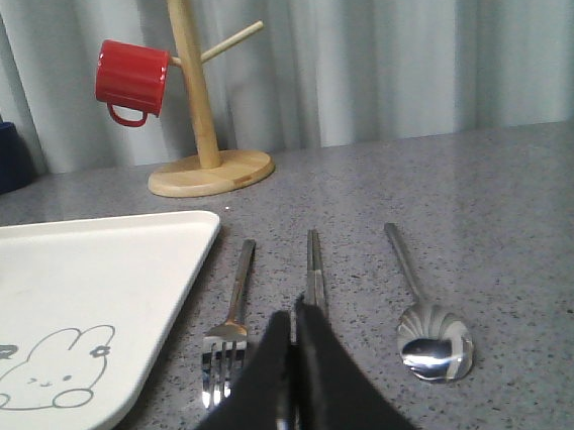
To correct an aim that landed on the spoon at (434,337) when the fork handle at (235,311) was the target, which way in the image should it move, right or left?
left
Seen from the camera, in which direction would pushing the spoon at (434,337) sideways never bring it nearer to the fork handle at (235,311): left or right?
right
